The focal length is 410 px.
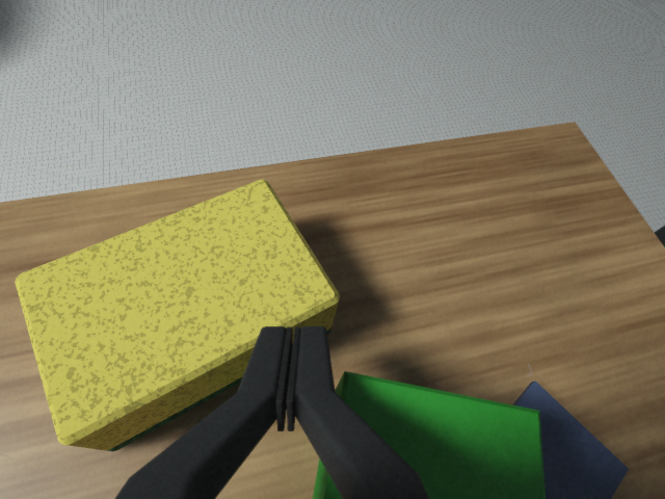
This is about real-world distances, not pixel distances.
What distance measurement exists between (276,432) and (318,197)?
4.61 inches

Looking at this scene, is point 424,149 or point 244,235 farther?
point 424,149

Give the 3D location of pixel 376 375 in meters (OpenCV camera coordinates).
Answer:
(0.019, 0.055, 0.178)

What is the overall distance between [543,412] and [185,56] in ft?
4.833

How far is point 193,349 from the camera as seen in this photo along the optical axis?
13.7 centimetres

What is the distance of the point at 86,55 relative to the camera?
4.274 feet

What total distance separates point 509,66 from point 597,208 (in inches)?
57.68

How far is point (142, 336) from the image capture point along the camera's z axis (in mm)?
138

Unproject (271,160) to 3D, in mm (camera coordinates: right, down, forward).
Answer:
(-172, -251, 1164)

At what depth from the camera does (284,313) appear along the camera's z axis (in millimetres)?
146

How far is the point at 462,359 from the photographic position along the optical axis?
18.5 cm

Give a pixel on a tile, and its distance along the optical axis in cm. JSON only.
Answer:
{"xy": [572, 452], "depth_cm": 16.6}

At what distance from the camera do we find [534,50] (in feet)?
5.002

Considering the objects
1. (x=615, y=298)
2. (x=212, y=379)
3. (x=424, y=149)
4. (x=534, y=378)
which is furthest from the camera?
(x=424, y=149)

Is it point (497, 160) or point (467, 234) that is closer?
point (467, 234)

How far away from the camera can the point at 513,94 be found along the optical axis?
1.395 meters

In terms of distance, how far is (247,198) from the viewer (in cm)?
16.8

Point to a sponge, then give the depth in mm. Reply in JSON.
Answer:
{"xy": [167, 313], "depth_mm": 142}

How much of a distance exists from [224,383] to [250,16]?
5.267 ft
